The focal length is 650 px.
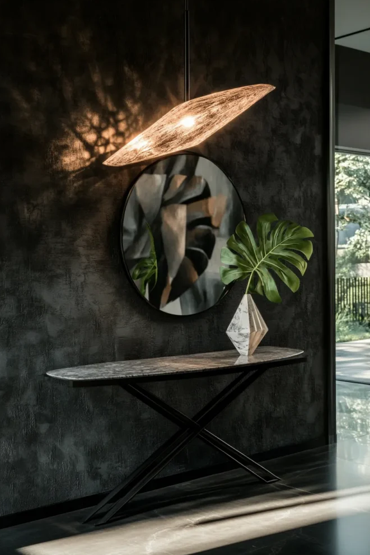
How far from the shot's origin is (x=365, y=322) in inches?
202

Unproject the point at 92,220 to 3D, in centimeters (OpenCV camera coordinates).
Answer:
(-51, -31, 356)

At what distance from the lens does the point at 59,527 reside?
3.22m

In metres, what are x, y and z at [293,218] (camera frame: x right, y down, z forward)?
(0.76, -0.42, 4.57)

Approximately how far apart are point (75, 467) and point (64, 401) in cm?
37

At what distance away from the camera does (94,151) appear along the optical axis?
3.56 m

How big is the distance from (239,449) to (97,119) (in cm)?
227

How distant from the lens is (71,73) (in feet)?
11.4

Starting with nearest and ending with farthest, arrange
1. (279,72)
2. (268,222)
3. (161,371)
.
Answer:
(161,371) → (268,222) → (279,72)

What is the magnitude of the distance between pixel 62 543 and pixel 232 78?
2939 mm

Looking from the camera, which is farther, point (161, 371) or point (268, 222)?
point (268, 222)

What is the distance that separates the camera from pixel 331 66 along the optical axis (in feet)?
15.6

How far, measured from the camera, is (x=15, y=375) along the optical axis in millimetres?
3272

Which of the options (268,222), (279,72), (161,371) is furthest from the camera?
(279,72)

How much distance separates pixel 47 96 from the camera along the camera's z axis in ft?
11.1

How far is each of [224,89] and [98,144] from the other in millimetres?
1049

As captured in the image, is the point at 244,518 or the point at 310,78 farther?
the point at 310,78

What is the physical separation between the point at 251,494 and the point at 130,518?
0.73 meters

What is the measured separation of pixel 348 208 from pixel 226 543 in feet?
9.61

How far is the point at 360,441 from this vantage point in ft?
15.4

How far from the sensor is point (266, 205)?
14.5ft

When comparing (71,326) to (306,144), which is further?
(306,144)

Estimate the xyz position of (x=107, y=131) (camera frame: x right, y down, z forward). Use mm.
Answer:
(-431, -815, 3609)
